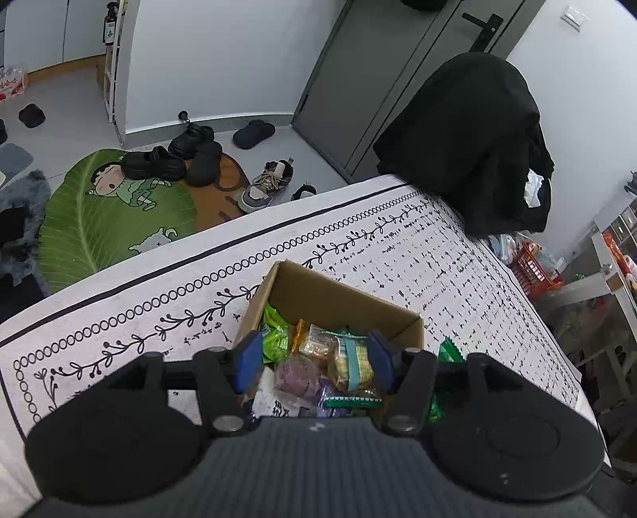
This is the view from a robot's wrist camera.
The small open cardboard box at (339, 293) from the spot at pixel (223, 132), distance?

1.247 metres

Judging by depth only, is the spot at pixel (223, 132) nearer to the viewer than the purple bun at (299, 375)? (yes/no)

no

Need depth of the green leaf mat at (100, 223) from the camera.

0.735 metres

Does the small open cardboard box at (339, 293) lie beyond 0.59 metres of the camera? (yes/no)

no

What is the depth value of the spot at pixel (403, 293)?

0.406 metres

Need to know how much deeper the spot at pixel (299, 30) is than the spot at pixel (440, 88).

0.459 metres

